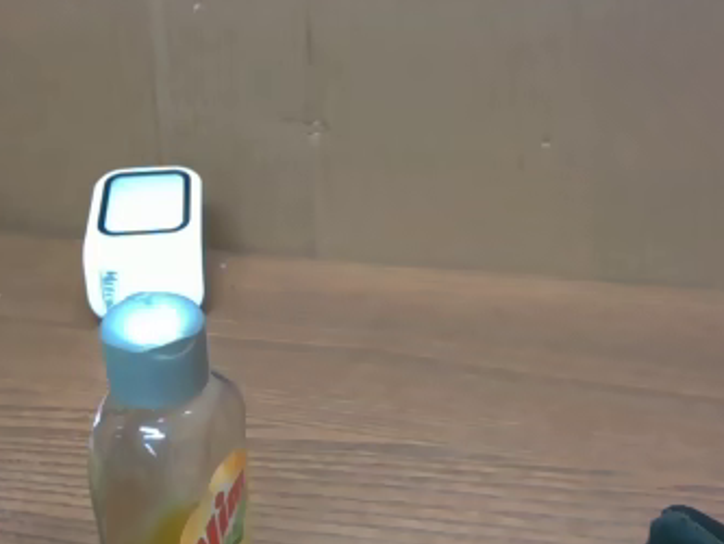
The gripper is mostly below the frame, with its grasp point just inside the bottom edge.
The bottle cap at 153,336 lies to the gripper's left.
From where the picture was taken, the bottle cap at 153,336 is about 203 millimetres away.
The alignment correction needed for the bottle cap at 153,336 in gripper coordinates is 46 millimetres to the left and 28 millimetres down.
